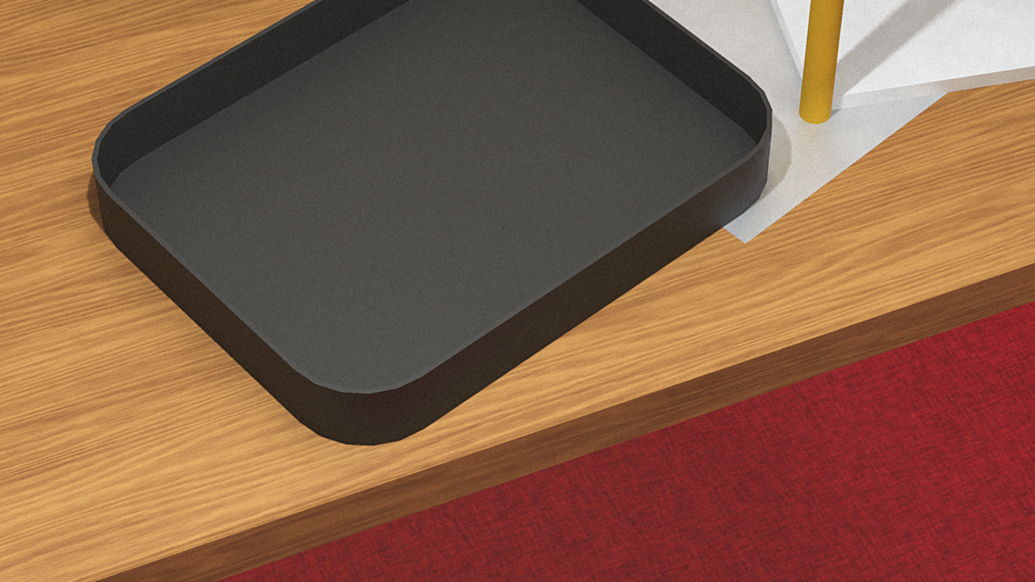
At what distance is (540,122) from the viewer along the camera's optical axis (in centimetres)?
119.2

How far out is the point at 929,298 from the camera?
113.4 centimetres

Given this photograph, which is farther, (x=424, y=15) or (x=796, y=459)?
(x=796, y=459)

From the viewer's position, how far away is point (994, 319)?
2340 mm

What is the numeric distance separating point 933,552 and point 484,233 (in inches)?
43.69

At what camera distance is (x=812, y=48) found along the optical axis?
1165mm

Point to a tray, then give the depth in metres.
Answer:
[426, 190], 1.166 metres

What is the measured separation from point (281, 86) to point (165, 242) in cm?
12.7

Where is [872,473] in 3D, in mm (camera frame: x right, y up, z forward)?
(286, -147, 2232)

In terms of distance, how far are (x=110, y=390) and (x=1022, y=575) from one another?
3.991 feet

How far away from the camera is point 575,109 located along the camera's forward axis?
47.15 inches

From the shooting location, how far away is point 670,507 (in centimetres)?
221.0

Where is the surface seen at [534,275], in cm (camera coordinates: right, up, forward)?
(0.7, 0.7, 113.5)

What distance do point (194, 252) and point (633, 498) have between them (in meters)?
1.111

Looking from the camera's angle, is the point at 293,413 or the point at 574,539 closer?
the point at 293,413

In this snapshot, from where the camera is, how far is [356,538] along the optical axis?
2191 mm

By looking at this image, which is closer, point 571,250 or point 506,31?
point 571,250

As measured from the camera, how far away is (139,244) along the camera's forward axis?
112.6 centimetres
